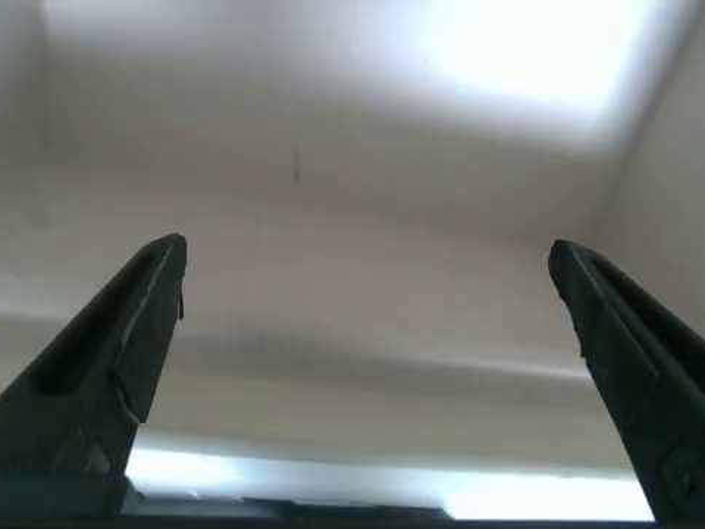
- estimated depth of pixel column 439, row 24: 24.3 centimeters
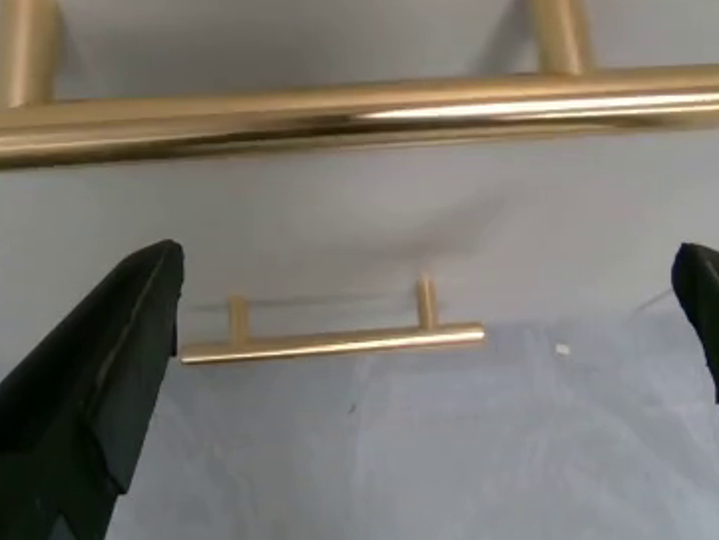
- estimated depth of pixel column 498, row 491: 48.3 centimeters
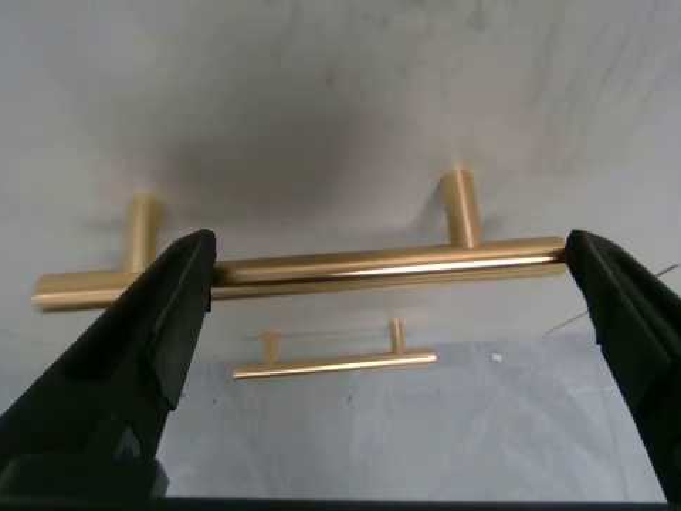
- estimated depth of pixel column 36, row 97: 11.3 centimeters
